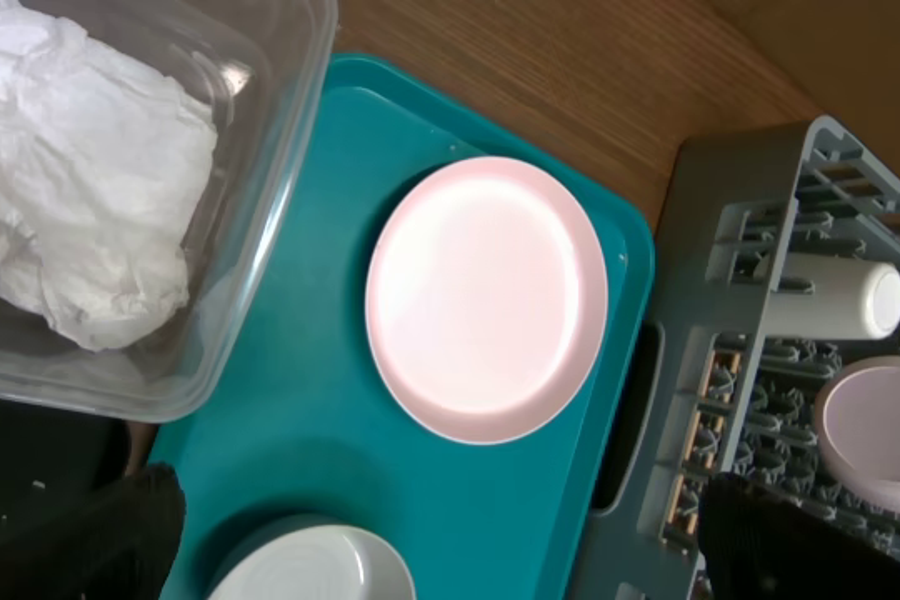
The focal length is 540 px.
To face the paper napkin at pixel (60, 185) head-on, the hand should translate 16.5 centimeters to the left and 1.5 centimeters up.
The approach-axis offset between the TCP and the paper napkin at pixel (60, 185) is 15.8 centimeters.
